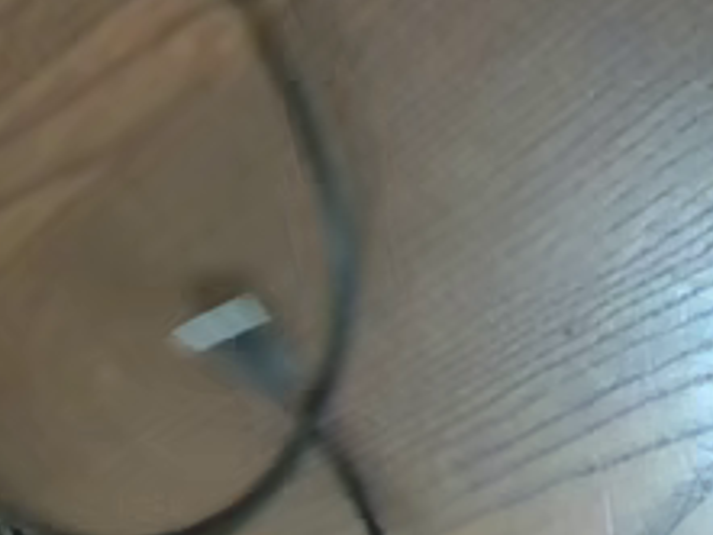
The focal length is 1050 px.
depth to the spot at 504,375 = 32.4 centimeters
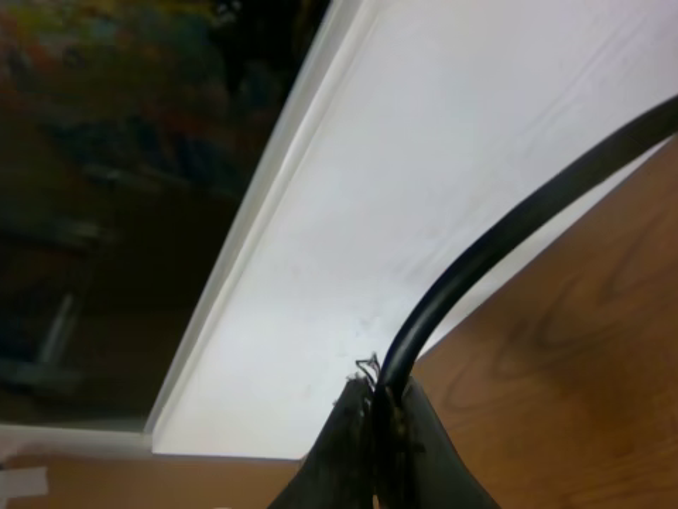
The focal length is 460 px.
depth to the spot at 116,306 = 121.6 centimeters
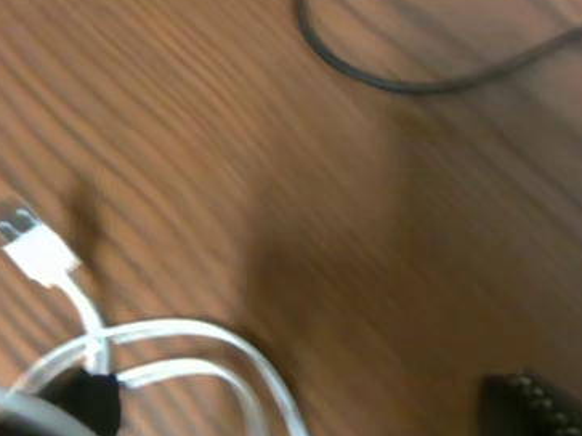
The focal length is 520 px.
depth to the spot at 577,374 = 19.2 centimeters
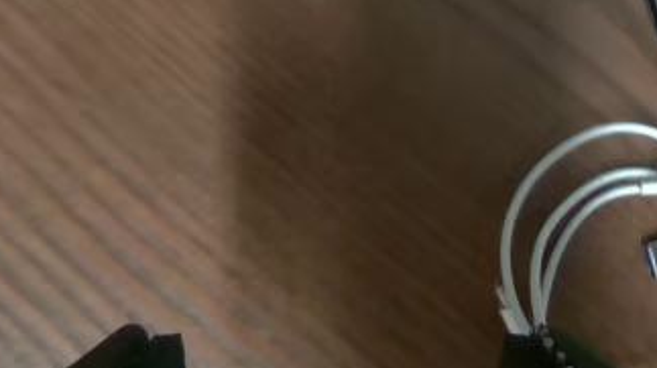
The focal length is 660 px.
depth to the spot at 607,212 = 23.7 centimeters
